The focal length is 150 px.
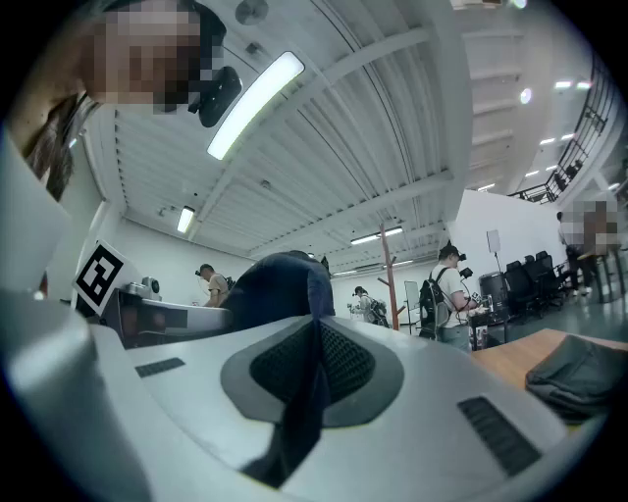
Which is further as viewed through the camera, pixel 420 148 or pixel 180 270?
pixel 180 270

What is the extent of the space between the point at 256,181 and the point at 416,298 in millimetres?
5942

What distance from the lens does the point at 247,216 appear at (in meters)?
2.941

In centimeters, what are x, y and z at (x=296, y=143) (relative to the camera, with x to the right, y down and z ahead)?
(-21.4, -123.1, 154.8)

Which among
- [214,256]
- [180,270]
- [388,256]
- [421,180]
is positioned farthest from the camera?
[214,256]

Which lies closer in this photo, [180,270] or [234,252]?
[180,270]

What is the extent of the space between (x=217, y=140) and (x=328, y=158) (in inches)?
51.06

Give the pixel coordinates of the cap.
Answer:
(280, 290)

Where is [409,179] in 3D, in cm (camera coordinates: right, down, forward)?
(149.4, -105.3, 197.8)

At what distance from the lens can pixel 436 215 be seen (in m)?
2.833

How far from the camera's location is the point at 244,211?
277.3cm

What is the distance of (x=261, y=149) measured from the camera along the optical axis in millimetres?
1585

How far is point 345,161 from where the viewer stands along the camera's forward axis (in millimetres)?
1781

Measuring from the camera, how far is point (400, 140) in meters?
1.412

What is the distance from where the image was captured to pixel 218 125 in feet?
3.909

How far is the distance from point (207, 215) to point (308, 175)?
7.862 ft

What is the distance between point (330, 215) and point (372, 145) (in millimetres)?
1602

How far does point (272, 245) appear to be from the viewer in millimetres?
4053
